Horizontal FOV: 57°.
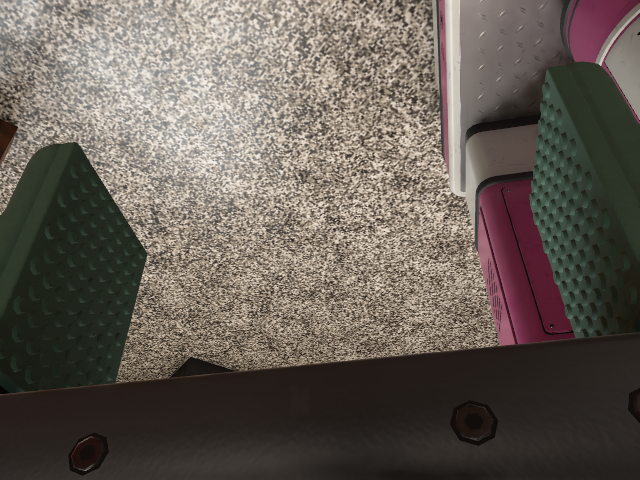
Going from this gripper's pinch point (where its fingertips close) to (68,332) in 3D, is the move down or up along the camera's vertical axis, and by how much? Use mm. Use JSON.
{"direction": "down", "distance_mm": 32}

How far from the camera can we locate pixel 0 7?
43.22 inches

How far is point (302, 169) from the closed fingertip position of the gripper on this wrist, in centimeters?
128.2

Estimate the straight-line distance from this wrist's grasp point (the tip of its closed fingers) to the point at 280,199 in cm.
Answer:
135.3

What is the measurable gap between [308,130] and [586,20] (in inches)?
26.60

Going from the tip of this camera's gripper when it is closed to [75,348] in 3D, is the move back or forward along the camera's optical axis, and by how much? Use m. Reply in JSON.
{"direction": "back", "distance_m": 0.018}

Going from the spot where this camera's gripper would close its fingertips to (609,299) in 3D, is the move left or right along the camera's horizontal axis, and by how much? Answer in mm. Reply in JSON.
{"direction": "right", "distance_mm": 45}

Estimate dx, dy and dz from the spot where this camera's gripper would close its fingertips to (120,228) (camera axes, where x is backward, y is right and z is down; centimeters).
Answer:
(-0.7, -4.6, 1.2)

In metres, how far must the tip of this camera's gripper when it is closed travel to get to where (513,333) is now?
0.682

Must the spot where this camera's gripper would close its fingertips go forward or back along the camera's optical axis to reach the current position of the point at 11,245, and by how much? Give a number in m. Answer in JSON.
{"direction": "back", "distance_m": 0.027}

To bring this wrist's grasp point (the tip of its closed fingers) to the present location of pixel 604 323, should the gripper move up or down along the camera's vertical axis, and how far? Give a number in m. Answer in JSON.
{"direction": "down", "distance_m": 0.028}

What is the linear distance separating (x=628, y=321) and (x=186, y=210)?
4.838ft

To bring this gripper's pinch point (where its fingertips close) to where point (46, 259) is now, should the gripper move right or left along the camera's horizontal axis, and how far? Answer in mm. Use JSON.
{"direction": "left", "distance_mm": 49}

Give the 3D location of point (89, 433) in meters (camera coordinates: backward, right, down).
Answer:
(-0.068, -0.027, 0.023)

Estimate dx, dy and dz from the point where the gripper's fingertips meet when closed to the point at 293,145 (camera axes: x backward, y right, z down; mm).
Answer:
(-1217, -60, -203)

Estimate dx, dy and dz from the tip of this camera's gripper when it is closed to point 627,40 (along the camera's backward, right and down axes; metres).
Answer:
(-0.531, 0.349, -0.211)

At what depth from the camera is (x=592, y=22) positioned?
0.735 meters

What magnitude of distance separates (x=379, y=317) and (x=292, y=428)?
72.17 inches

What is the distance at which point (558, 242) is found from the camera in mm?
117

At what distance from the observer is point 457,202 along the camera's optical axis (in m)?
1.488
